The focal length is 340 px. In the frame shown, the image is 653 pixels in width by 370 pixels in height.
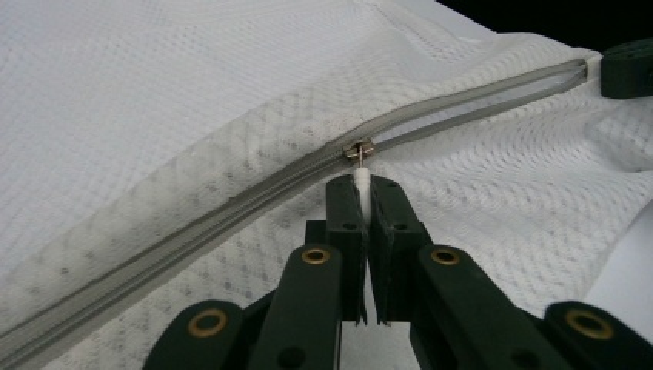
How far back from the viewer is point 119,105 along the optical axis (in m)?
0.188

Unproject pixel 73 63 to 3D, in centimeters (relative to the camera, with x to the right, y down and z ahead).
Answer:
(-15.8, -7.6, 20.6)

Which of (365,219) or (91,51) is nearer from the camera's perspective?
(365,219)

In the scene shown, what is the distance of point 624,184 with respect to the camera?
18.0 centimetres

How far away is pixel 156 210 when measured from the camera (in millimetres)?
99

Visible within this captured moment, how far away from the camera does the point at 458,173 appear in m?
0.173

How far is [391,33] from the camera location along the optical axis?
29.8cm

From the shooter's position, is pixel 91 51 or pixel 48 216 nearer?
pixel 48 216

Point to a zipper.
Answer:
[478, 94]

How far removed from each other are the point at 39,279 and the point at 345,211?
10.1cm

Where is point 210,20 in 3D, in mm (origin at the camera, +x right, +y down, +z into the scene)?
(-95, -133, 269)

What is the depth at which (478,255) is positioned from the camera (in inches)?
6.16

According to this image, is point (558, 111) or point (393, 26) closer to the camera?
point (558, 111)

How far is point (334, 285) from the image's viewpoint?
0.063 metres

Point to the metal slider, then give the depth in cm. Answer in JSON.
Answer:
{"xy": [359, 148], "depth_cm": 12.5}

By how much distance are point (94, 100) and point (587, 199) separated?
0.274 meters

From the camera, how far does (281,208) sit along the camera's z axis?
4.85 inches

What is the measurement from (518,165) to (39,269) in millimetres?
214

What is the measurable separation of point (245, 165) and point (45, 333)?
0.288ft
